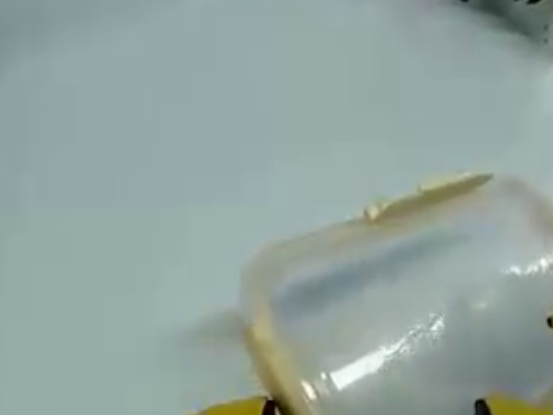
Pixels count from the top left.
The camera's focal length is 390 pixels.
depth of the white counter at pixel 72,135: 23.8 centimetres.
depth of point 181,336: 17.9 centimetres.
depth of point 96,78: 27.3 centimetres.
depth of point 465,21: 50.3 centimetres.
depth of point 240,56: 31.7 centimetres.
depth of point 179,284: 19.4 centimetres.
